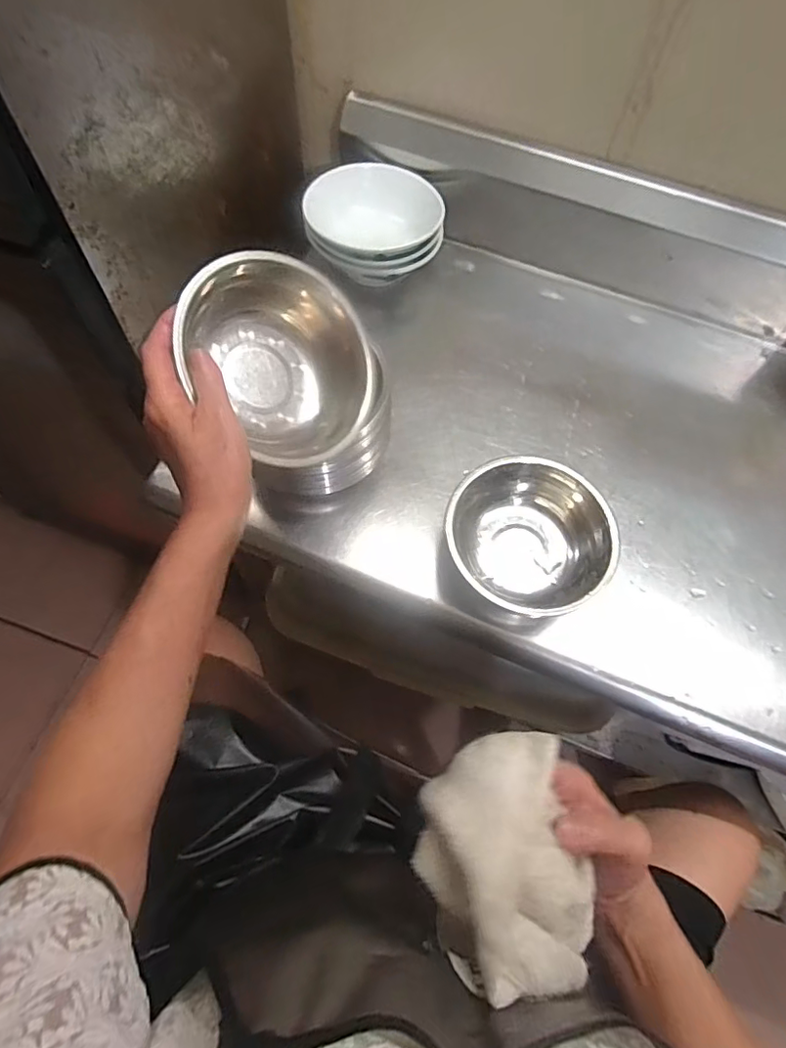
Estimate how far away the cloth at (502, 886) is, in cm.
29.9
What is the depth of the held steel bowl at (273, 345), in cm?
42.7
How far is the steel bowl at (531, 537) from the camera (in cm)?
52.0
